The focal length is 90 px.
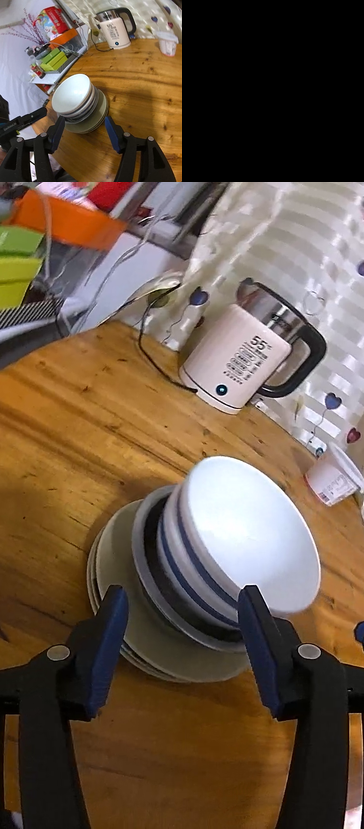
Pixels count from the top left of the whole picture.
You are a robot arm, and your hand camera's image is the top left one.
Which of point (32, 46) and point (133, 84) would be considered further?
point (32, 46)

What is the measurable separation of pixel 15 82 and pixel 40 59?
613 mm

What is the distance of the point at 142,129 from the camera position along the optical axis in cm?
16.1

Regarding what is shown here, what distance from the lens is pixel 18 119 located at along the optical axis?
0.111 m

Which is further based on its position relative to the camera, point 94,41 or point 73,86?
point 94,41

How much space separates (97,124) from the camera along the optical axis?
19.5 cm

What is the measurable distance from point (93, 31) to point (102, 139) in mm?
725

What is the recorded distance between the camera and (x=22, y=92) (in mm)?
873

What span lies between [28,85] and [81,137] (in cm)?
111.5

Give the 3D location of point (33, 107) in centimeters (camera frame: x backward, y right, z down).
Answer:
(-103.0, -82.6, 23.2)

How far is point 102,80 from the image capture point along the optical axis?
326mm

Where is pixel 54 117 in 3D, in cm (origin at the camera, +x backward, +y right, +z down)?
(-31.4, -14.7, 10.5)

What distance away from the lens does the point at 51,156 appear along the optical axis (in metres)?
0.200

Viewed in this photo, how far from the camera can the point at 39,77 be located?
794mm

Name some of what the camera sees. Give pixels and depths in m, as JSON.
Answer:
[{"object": "plates", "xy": [84, 127], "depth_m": 0.194}]

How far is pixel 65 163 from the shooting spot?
0.560ft

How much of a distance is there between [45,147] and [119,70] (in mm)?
332
